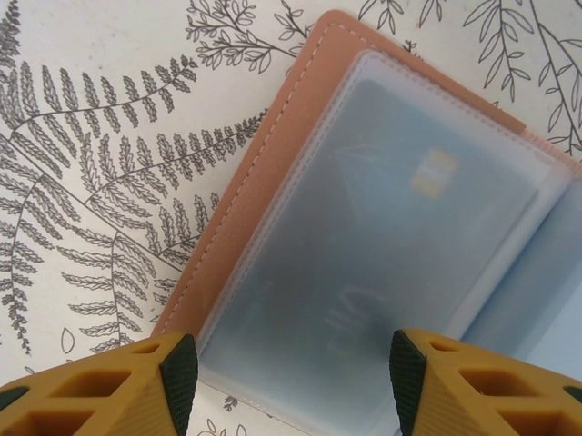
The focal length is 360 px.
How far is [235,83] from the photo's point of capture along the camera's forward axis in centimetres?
9.3

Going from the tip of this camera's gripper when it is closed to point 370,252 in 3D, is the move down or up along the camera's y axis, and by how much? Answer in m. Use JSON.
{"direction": "up", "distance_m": 0.025}

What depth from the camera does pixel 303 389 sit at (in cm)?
10.2

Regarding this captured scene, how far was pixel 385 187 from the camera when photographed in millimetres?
91

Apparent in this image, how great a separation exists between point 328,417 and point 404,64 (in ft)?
0.328

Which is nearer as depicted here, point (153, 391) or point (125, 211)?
point (153, 391)

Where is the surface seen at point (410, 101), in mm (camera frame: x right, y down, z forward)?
(29, -29, 88)

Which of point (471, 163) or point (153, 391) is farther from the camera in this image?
point (471, 163)

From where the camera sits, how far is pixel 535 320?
0.096 meters

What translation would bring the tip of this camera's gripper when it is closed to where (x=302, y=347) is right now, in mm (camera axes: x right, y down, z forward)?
(2, 2, 6)

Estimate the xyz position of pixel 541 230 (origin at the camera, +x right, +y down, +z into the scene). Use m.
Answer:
(0.065, 0.003, 0.093)

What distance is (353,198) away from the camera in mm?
91

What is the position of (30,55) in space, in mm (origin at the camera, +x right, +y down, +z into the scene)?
(-67, -41, 91)

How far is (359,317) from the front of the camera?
97 mm

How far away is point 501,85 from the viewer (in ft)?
0.303

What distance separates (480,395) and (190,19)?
0.103 m

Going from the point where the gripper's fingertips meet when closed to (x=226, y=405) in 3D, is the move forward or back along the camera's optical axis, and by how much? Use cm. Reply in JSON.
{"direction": "forward", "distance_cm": 1.8}

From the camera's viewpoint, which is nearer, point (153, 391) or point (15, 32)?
point (153, 391)

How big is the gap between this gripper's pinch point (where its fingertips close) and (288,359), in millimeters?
9

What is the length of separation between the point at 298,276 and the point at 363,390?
0.038 m

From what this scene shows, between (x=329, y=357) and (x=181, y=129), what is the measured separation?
7.4 centimetres

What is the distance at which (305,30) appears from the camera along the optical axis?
0.090 metres

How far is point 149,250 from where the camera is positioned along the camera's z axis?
0.102 meters

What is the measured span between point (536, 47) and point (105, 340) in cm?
14.4
